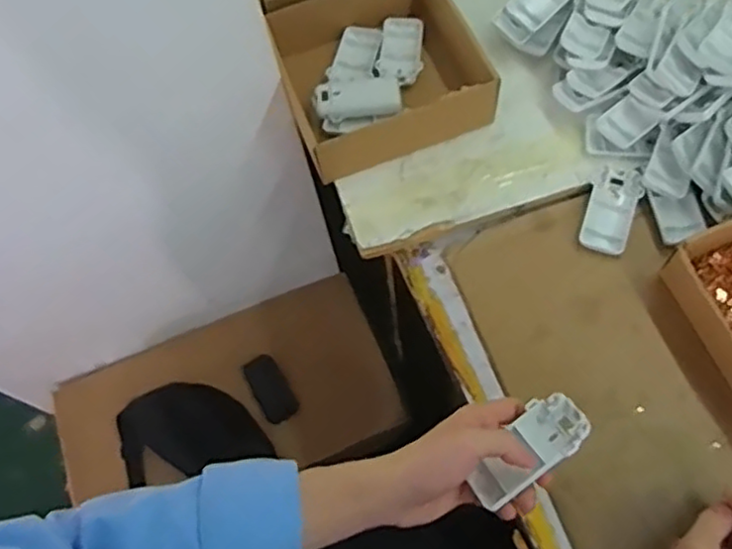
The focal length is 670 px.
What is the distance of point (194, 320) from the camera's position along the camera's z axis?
1.07m

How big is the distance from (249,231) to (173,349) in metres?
0.28

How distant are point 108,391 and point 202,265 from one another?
0.907ft

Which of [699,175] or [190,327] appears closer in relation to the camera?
[699,175]

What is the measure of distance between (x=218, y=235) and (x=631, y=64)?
21.61 inches

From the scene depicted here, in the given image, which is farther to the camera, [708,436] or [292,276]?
[292,276]

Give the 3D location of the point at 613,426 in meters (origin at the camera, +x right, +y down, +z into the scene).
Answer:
(0.230, 0.141, 0.610)

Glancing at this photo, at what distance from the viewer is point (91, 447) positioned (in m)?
1.02

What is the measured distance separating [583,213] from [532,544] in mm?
326

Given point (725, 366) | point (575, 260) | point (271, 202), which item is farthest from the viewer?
point (271, 202)

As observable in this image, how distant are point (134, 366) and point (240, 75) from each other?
56.3cm

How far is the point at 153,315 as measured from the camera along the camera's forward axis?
1.01m

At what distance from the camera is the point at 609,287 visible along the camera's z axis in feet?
2.14

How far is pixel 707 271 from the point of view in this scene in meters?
0.62

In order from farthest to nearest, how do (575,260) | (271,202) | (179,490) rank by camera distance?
(271,202)
(575,260)
(179,490)

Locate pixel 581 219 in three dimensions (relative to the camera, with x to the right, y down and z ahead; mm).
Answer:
(223, -57, 677)

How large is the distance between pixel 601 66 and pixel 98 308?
0.71 metres

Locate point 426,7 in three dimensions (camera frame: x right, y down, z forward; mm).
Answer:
(71, -310, 772)

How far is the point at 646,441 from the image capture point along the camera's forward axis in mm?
596

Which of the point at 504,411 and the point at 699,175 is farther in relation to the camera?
the point at 699,175

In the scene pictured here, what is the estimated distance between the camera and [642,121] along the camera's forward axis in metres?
0.69

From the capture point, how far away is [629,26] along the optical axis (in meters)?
0.71

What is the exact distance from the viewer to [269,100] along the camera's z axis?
28.18 inches
